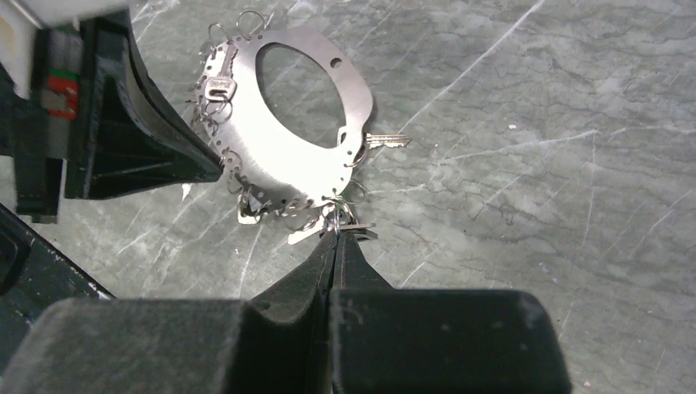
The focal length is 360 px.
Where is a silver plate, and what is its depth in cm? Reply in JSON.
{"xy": [290, 170], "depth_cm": 26.1}
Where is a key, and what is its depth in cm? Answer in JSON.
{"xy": [392, 139], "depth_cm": 24.8}
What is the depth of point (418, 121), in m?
0.245
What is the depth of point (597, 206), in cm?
20.5
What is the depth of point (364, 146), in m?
0.253
